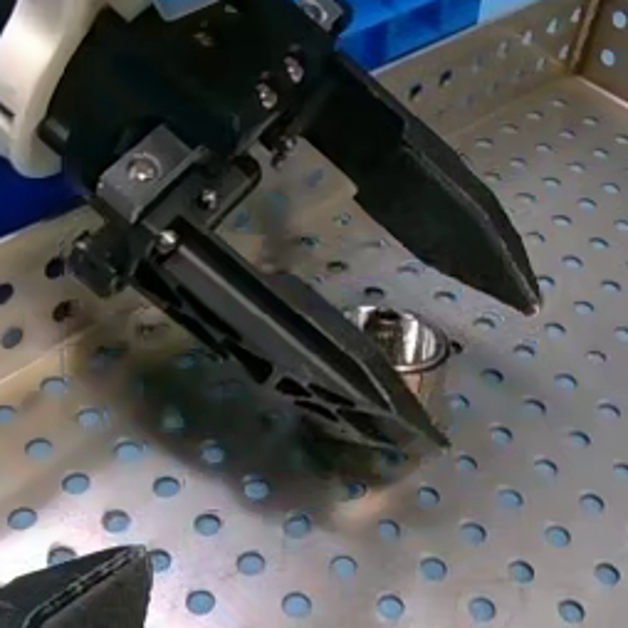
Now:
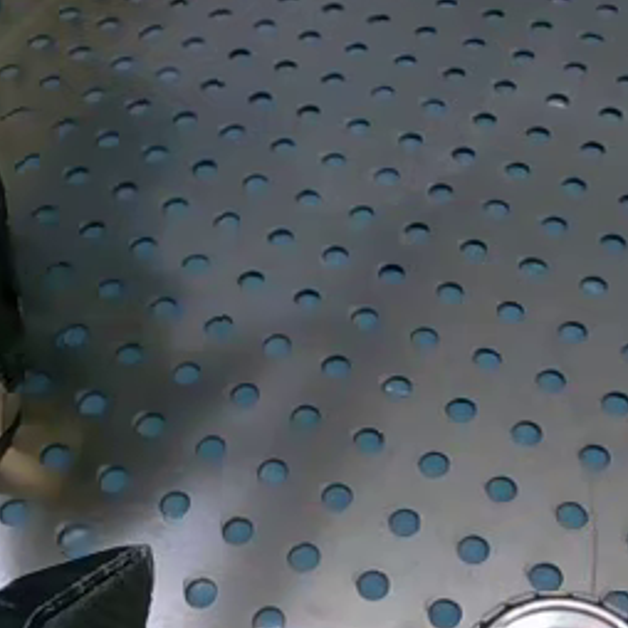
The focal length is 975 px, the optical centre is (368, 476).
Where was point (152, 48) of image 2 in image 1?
hidden
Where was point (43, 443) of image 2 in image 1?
out of view
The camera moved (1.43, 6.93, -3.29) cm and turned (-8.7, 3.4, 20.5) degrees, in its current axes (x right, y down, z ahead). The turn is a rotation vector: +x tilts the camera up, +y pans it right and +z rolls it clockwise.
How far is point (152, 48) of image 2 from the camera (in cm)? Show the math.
Match in image 1: hidden, so can't triangulate
Depth by eye ~ 28.8 cm
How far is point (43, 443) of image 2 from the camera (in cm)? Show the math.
Match in image 1: out of view, so can't triangulate
Depth by eye ~ 21.7 cm
